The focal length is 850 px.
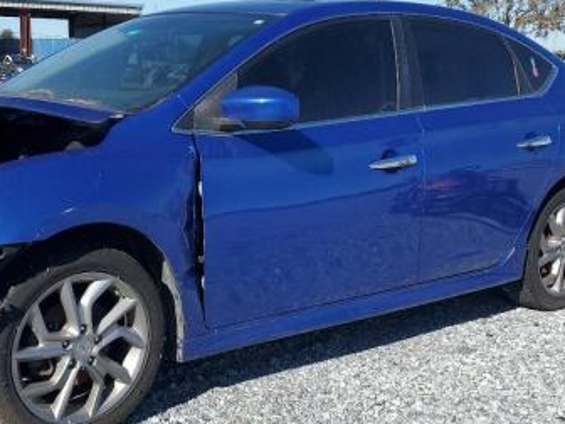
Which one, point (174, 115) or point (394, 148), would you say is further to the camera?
point (394, 148)

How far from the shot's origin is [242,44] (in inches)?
139

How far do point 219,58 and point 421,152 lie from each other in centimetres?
105

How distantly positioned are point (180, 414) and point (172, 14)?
6.60 feet

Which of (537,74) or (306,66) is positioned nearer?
(306,66)

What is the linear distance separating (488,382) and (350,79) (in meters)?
1.48

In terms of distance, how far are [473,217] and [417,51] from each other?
0.84 metres

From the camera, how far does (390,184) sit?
3777mm

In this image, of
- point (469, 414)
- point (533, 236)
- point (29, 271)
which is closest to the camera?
point (29, 271)

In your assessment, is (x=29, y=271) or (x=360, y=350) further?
(x=360, y=350)

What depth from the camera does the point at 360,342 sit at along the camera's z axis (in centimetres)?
428

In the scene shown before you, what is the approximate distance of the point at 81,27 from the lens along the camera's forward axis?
5586 centimetres

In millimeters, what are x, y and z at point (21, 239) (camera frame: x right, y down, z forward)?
(-857, 91, 2723)

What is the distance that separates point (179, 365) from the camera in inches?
153

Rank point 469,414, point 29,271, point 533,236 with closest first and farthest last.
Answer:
point 29,271, point 469,414, point 533,236

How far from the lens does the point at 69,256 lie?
290 centimetres

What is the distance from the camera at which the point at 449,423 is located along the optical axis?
346 cm

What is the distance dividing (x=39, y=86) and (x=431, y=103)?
6.01 feet

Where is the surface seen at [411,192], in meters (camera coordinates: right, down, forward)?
(0.57, -0.09, 3.86)

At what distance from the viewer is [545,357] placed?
13.9 feet

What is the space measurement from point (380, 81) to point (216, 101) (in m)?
0.94

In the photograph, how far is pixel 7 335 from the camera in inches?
109

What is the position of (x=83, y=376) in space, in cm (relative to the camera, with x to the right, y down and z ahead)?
(-72, 60, 304)
